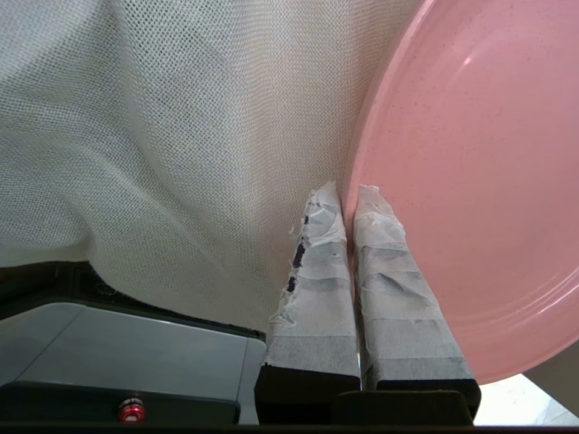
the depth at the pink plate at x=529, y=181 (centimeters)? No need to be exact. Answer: Looks like 18 cm.
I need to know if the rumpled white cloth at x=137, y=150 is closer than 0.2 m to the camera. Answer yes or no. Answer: Yes
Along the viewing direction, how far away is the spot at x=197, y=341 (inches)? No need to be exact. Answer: The camera is 17 in from the spot at x=197, y=341.
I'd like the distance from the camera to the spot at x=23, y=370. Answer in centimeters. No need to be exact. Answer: Depth: 37 cm.
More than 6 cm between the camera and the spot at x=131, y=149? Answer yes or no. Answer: Yes
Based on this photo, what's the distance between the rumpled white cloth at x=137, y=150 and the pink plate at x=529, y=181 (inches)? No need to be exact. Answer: Somewhere around 7 in.
